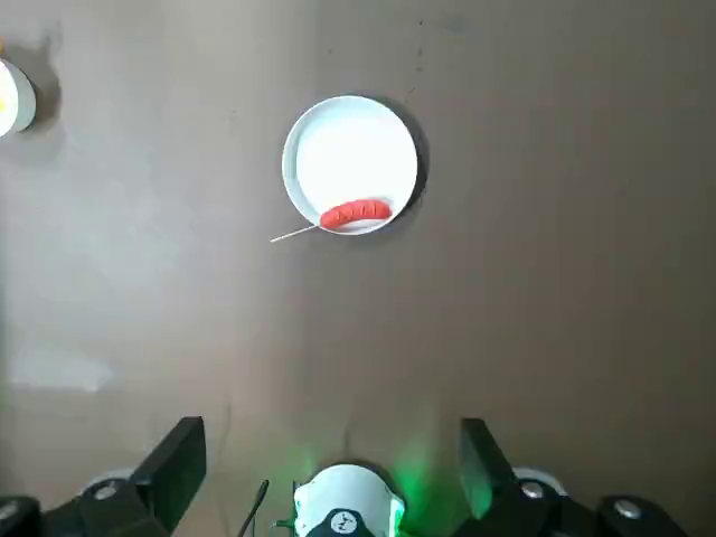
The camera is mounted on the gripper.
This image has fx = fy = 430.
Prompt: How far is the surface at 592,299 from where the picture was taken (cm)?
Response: 62.3 cm

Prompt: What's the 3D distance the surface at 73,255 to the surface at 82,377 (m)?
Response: 0.214 m

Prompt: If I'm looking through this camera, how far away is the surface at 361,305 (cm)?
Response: 65.6 cm

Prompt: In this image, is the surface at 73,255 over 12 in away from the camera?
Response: yes

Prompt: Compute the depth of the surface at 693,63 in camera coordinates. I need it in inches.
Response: 21.2 in

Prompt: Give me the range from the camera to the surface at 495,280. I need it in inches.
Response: 24.8 in

